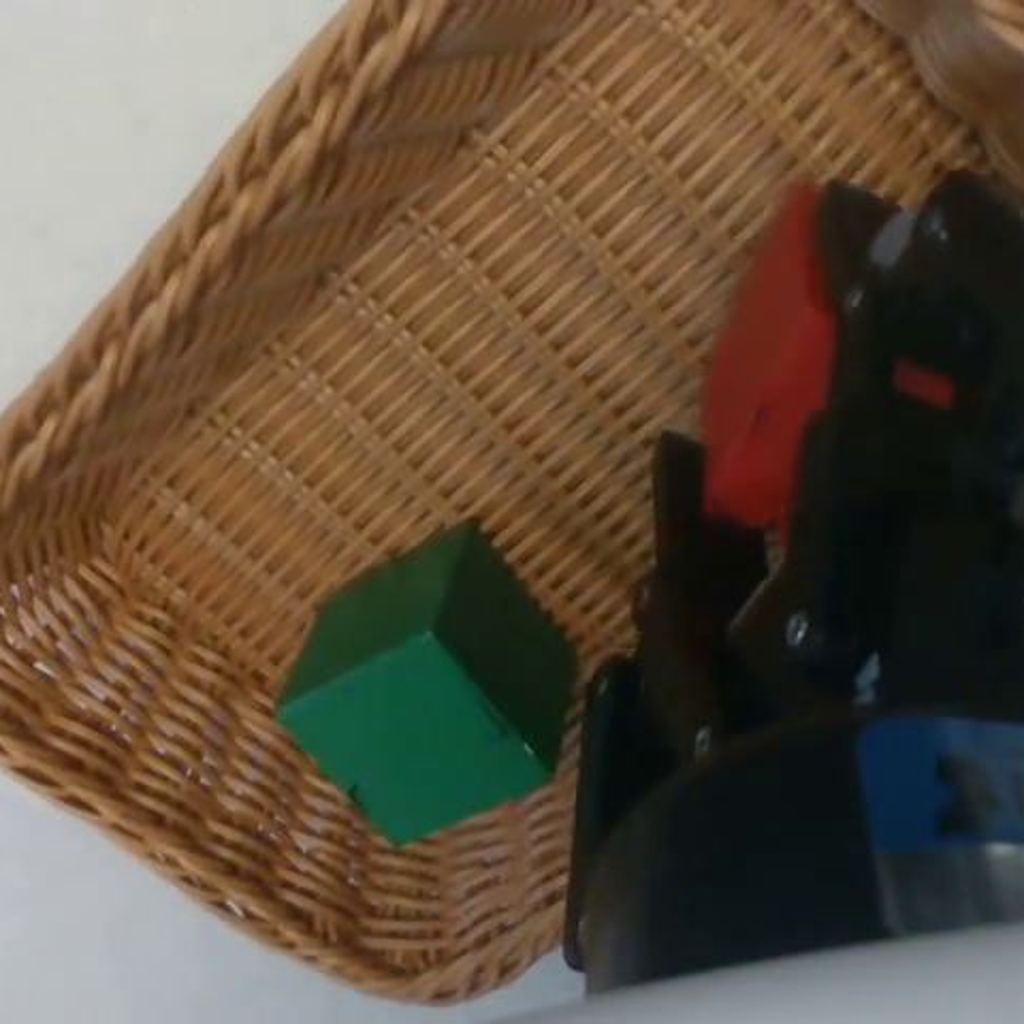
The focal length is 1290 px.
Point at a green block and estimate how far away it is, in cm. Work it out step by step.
Position in the image: (427, 683)
Edge pixels: (329, 776), (540, 610)
Size in pixels = √((540 − 329)² + (776 − 610)²) = 268 px
Actual size ≈ 6.8 cm
Depth = focal length × actual size / size in pixels = 1290 × 6.8 / 268 = 32.7 cm
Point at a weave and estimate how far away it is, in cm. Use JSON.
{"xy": [171, 278], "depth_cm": 26.3}
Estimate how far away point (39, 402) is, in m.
0.28
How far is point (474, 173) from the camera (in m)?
0.29
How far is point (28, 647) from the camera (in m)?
0.34
